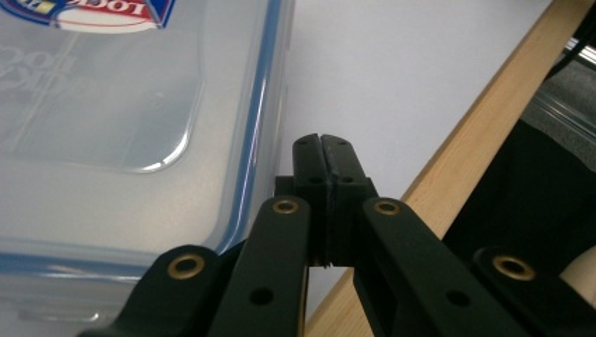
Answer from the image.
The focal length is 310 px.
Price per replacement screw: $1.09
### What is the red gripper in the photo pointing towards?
The gripper is black, not red; it points over the white tabletop

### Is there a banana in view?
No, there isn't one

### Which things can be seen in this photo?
A clear plastic container, a black gripper, a white tabletop with a wooden edge

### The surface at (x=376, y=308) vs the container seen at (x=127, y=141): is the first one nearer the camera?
Yes.

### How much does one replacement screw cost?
One replacement screw costs $1.09.

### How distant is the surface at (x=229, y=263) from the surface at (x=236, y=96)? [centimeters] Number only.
12.2

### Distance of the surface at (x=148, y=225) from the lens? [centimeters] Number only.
13.3

